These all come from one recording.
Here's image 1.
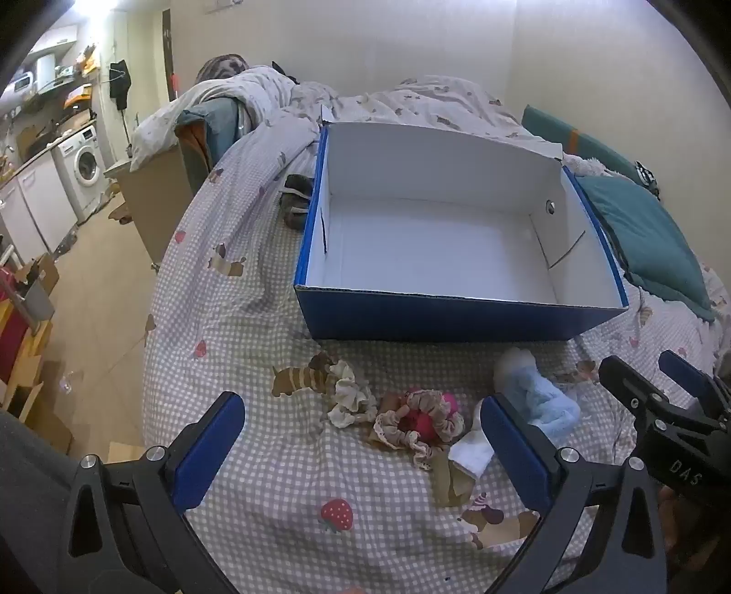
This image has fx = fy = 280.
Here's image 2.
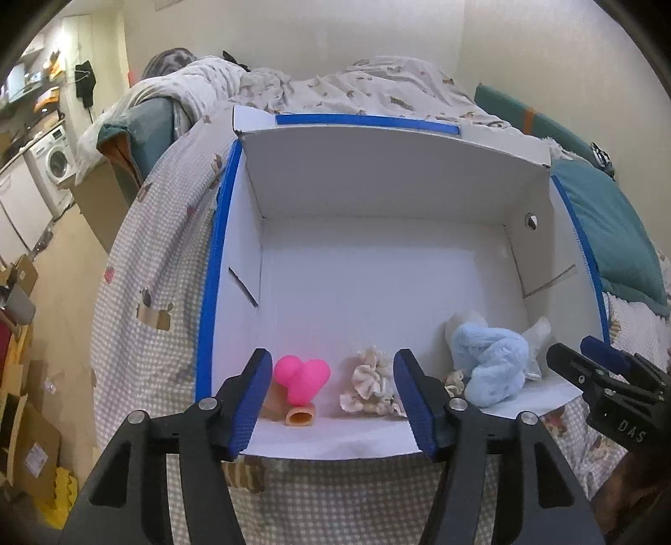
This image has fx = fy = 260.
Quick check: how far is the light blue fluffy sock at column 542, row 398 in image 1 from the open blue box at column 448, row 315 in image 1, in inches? 4.3
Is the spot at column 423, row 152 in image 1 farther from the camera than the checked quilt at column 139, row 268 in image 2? Yes
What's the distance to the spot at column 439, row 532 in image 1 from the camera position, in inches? 6.2
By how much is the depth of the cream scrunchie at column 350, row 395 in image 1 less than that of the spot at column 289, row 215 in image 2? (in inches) 2.8
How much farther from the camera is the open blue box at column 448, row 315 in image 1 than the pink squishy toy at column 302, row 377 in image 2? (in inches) 1.2
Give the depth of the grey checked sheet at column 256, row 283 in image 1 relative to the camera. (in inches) 13.3
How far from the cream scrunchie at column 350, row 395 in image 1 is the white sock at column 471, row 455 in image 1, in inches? 4.3
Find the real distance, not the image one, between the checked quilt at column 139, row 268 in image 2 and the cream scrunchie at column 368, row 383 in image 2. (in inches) 12.3
